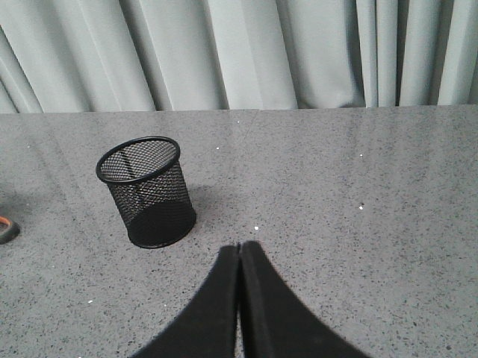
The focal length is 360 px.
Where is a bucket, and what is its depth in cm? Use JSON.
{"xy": [147, 191], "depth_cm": 36.2}
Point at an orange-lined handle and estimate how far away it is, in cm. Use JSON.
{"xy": [6, 229], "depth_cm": 46.7}
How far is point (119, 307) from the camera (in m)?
0.345
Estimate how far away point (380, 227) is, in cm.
38.0
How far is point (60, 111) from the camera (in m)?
0.789
